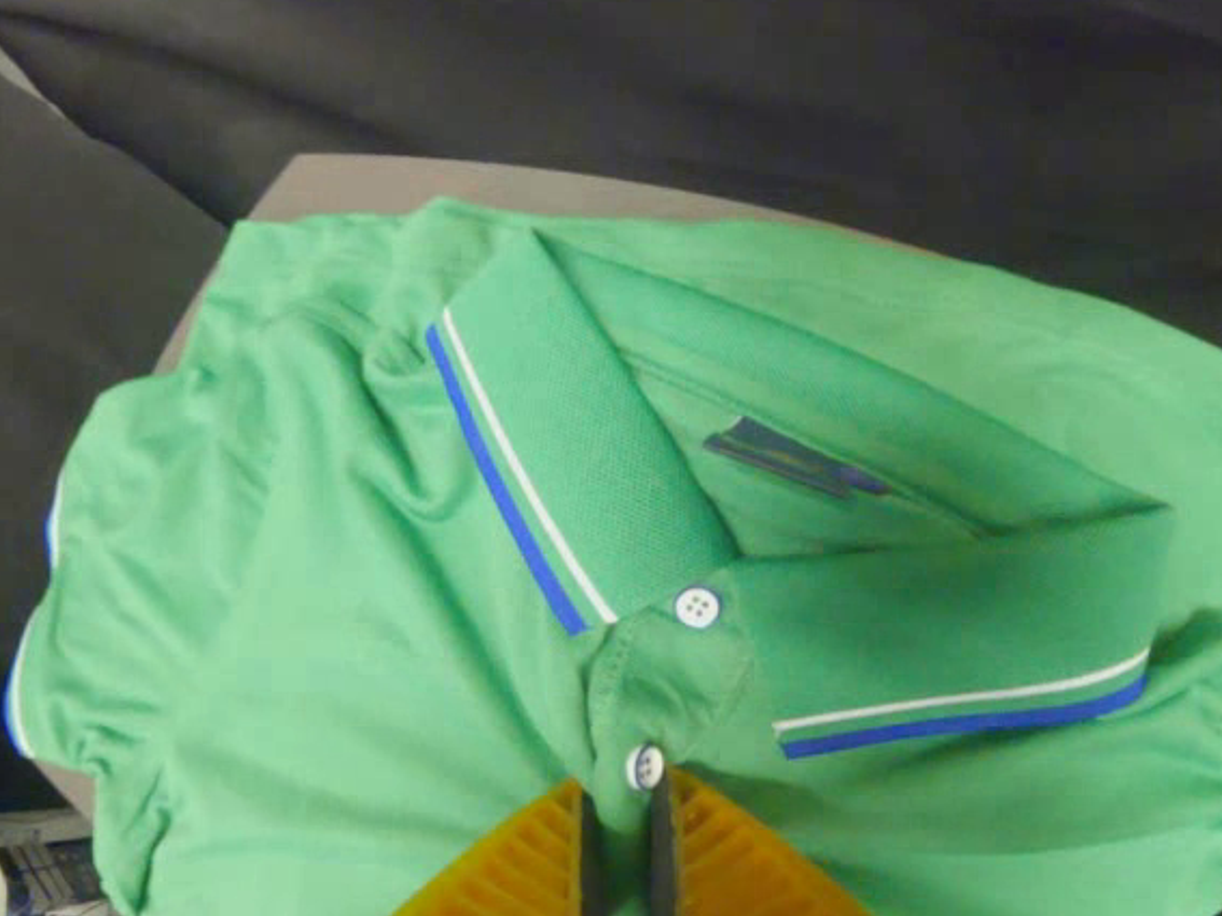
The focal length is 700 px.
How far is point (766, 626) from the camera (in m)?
0.142
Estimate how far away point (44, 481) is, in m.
0.640
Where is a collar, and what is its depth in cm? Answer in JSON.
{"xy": [572, 438], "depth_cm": 15.4}
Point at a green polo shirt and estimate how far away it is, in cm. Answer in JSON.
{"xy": [360, 632], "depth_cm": 16.4}
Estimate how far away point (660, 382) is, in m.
0.161
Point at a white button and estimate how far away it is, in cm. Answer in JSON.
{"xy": [645, 768], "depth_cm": 14.0}
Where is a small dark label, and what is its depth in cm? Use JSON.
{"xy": [792, 458], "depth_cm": 15.2}
